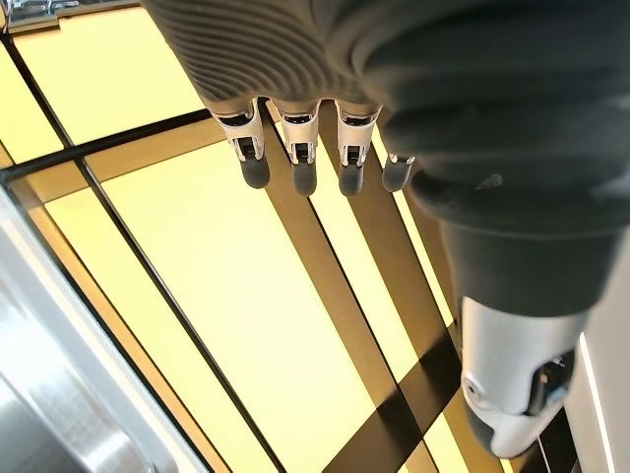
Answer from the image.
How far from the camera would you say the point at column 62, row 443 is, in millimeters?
Around 231mm

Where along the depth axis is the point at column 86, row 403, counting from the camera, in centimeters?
Around 25.1cm

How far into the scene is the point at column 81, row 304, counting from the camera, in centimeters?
Around 31.0cm

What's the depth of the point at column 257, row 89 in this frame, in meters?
Around 0.087m

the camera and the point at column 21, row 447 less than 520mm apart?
Yes

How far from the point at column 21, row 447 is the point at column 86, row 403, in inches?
Around 1.8in

